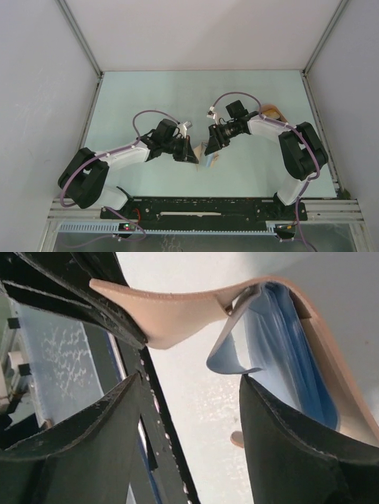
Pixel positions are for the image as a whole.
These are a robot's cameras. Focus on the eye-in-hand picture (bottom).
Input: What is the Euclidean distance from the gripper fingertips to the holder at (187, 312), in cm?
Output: 3.5cm
